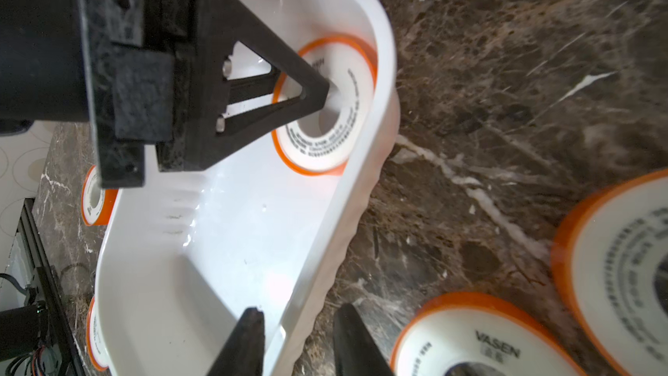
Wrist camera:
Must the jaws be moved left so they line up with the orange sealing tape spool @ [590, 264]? No
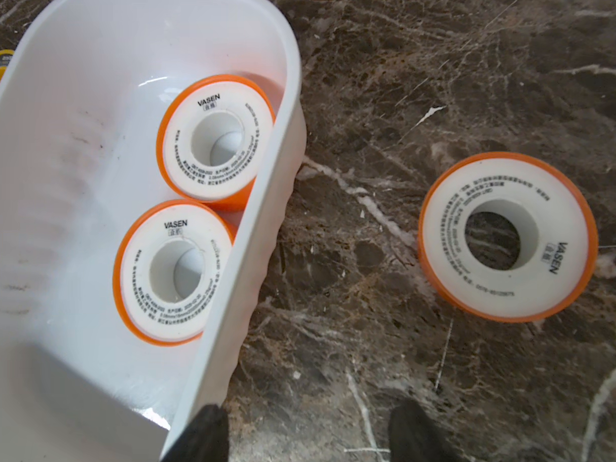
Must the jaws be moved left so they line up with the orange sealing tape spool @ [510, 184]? No
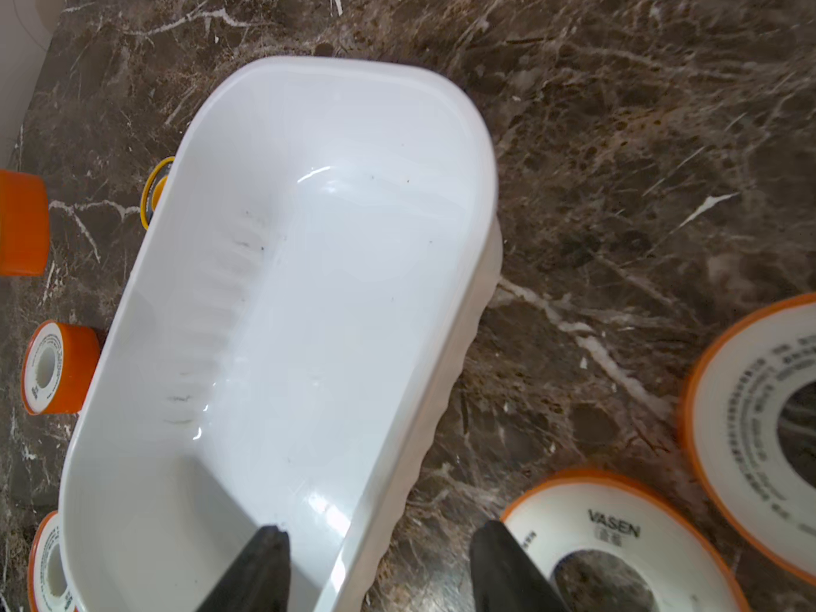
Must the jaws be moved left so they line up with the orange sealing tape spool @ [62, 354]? Yes
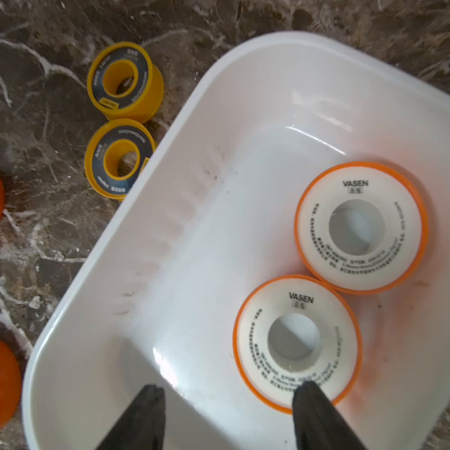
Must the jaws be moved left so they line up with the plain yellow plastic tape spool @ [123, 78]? Yes
